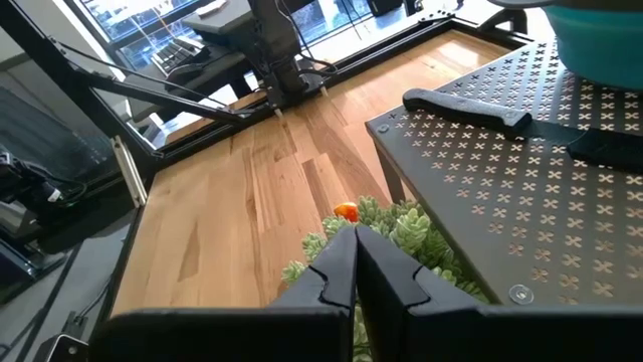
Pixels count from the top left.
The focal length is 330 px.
As for pixel [94, 282] and pixel [558, 239], the farther away is pixel [94, 282].
As for pixel [109, 27] and pixel [572, 144], the farther away is pixel [109, 27].
As for pixel [230, 314] and pixel [379, 57], the farther away is pixel [379, 57].
The distance separating pixel [6, 93] and pixel [230, 314] is roughly 208.9 centimeters.
Along the camera's viewing axis, pixel [6, 93] is 147.4 centimeters out.
The distance of pixel [109, 27] from pixel [94, 282] is about 242.7 centimeters.
